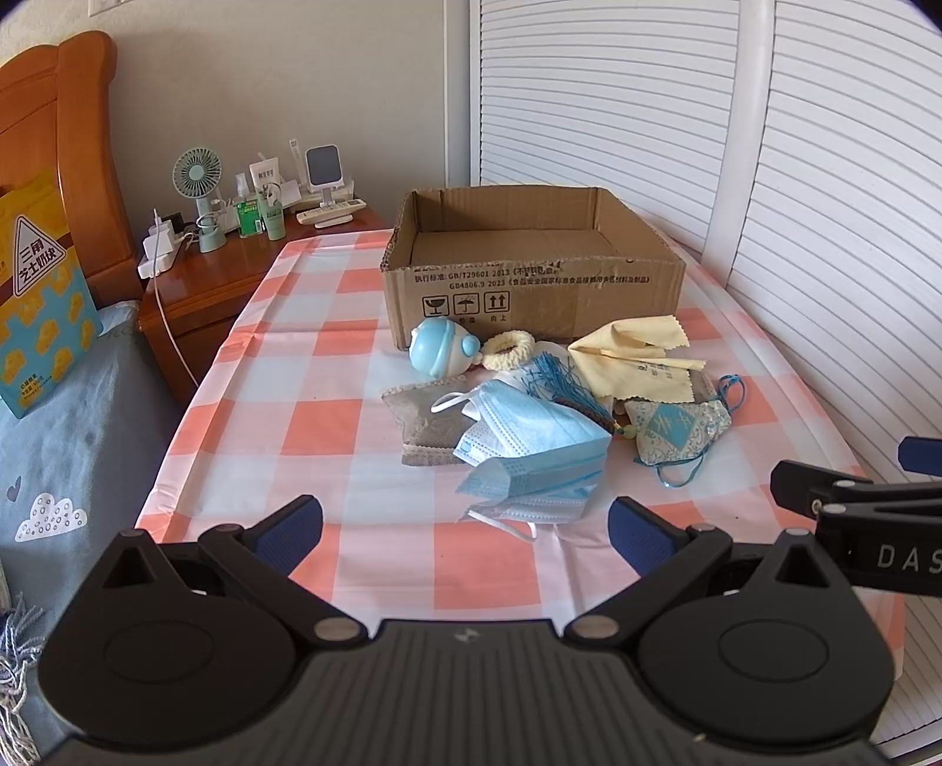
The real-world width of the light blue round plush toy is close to 49 millimetres.
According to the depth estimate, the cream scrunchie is 349 millimetres from the camera.
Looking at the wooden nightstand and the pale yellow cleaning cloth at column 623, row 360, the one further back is the wooden nightstand.
